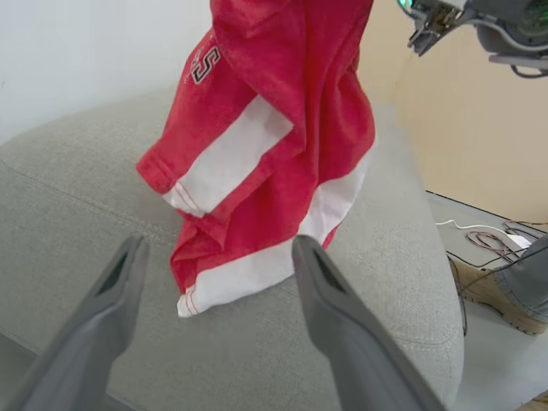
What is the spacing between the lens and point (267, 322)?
0.314m

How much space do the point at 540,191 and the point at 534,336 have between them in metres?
0.852

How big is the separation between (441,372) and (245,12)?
0.320 m

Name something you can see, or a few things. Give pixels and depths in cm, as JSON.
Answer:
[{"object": "red garment", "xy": [282, 86], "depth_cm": 23.1}, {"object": "seat", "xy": [71, 182], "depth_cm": 34.1}]

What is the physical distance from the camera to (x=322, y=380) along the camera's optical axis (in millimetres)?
311

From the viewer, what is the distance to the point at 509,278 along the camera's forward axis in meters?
0.911

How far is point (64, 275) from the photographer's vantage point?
0.327 meters

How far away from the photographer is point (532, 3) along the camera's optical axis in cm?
20.7

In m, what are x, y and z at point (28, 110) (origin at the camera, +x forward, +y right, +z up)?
(0.522, -0.397, 0.158)

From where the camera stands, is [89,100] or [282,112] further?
[89,100]

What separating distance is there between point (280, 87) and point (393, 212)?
0.263 metres

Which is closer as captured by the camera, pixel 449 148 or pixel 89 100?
pixel 89 100

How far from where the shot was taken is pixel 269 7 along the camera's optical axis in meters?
0.209

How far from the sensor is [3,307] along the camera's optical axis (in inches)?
14.70

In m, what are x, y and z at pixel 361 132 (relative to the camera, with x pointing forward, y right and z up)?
(0.265, 0.060, 0.051)

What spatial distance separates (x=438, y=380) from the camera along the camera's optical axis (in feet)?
1.045

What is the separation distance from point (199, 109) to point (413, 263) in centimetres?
25.9

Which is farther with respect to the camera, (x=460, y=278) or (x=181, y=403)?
(x=460, y=278)
